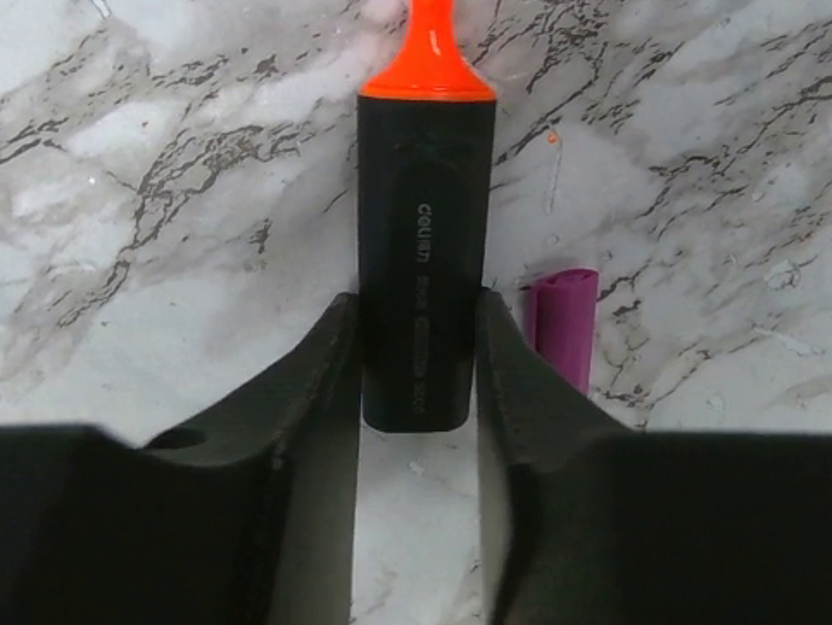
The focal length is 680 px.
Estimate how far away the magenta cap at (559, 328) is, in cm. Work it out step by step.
Actual size ≈ 1.5 cm
Opposite edges: (528, 325), (593, 332)
Apparent size = sqrt((593 - 528)^2 + (332 - 325)^2) = 65 px
Depth = focal length * actual size / apparent size = 680 * 1.5 / 65 = 15.7 cm
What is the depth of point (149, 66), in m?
0.137
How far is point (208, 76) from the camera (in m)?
0.138
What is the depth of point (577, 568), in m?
0.044
